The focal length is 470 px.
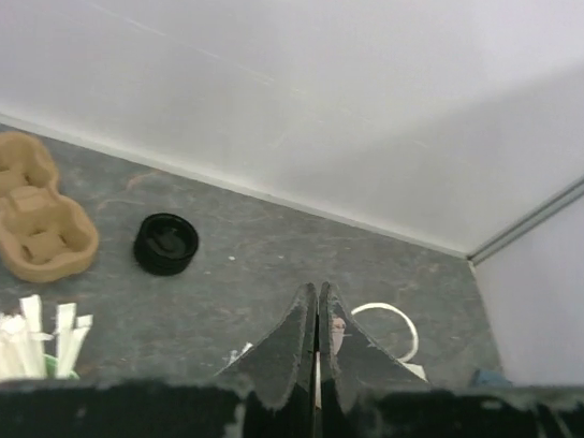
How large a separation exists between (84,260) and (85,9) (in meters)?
0.332

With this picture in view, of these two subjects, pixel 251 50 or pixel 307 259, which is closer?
pixel 251 50

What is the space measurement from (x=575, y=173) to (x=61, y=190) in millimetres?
981

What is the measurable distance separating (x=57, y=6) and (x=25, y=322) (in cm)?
44.1

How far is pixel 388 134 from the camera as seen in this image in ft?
2.760

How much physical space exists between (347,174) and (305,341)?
839 mm

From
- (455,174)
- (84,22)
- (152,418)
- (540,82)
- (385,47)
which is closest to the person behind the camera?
(152,418)

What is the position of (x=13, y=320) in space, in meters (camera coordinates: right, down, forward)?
(-0.230, 0.084, 0.396)

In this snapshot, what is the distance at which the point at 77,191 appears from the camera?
0.740 meters

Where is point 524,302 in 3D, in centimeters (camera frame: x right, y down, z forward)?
(53.3, 19.0, 102.0)

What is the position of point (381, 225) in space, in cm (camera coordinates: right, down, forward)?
(20.4, 1.6, 104.1)

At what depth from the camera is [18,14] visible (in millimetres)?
642

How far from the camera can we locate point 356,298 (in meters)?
0.889

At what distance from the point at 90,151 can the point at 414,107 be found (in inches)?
21.66

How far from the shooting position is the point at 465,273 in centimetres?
110.1

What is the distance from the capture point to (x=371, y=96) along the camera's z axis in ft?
2.537

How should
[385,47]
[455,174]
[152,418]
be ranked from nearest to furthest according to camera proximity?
[152,418], [385,47], [455,174]

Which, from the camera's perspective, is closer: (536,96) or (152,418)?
(152,418)

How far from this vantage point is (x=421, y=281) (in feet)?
3.305

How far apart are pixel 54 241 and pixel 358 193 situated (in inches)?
22.23

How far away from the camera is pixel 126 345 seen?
64.2 cm

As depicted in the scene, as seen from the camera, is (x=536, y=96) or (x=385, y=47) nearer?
(x=385, y=47)

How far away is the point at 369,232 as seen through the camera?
3.328 ft
